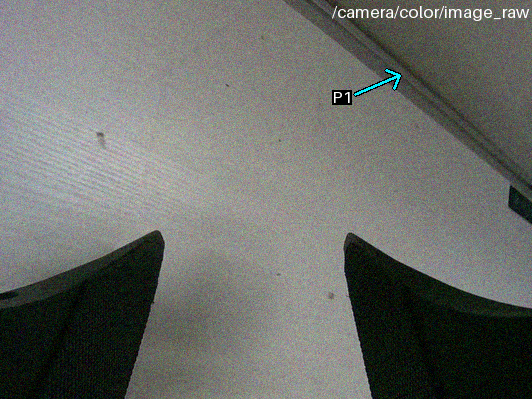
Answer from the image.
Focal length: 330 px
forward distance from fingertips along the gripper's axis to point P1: 23.5 centimetres
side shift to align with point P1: right: 14.3 centimetres
